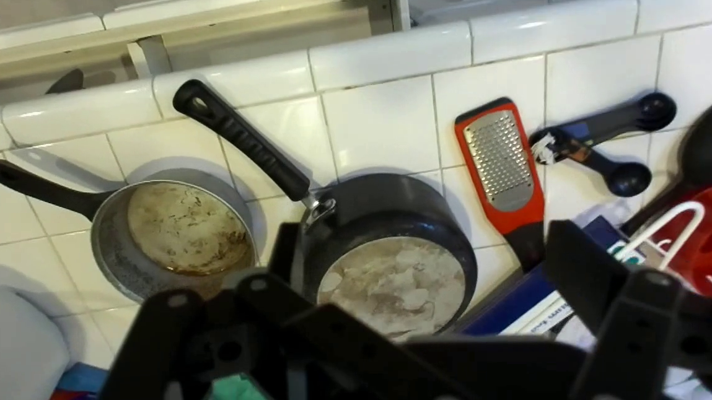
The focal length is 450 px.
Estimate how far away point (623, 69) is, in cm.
44.7
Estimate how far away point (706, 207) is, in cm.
48.5
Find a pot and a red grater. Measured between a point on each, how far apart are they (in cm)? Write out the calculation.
Pot: pixel (383, 256), depth ≈ 41.6 cm
Red grater: pixel (488, 127), depth ≈ 46.2 cm
Gap across the image ≈ 16.6 cm
Depth gap = 46.2 - 41.6 = 4.6 cm
Total distance = √(gap across the image² + depth gap²) = √(16.6² + 4.6²) = 17.2 cm
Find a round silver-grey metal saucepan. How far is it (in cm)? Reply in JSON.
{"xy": [171, 234], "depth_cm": 51.6}
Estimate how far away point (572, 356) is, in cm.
9.0
